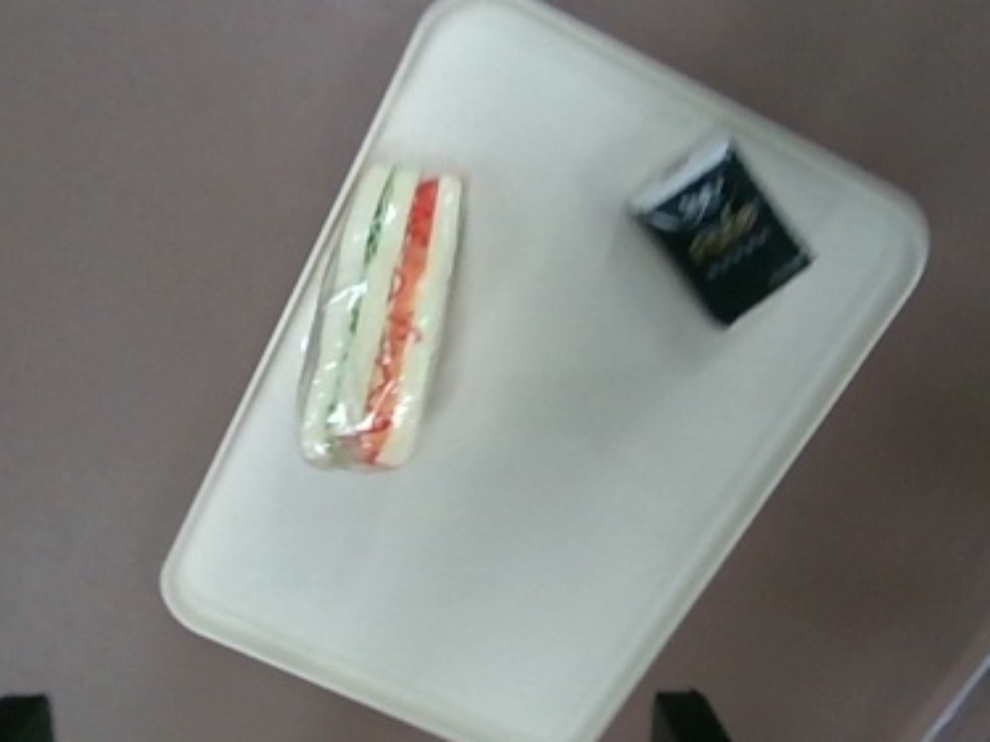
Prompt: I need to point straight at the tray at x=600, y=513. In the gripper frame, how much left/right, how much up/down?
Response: 10.0 cm right and 8.1 cm down.

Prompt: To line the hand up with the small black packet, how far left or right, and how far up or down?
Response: 14.2 cm right and 7.0 cm up.

